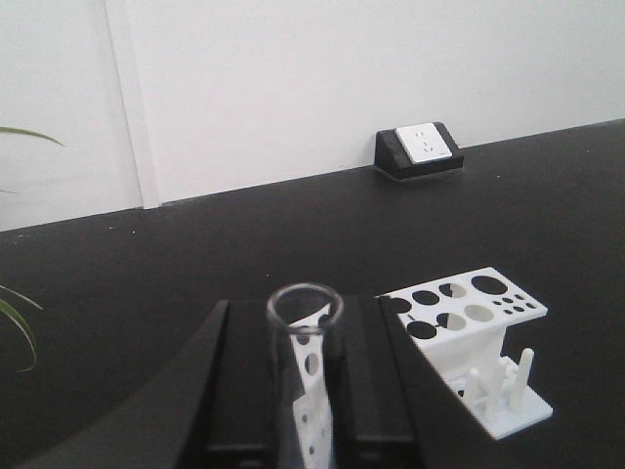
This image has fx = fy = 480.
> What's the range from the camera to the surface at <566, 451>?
Approx. 39.0 centimeters
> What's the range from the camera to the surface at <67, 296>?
Approx. 58.8 centimeters
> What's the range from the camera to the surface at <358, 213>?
Approx. 77.5 centimeters
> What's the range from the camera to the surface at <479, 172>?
Approx. 92.0 centimeters
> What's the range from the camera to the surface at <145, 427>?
Approx. 7.0 centimeters
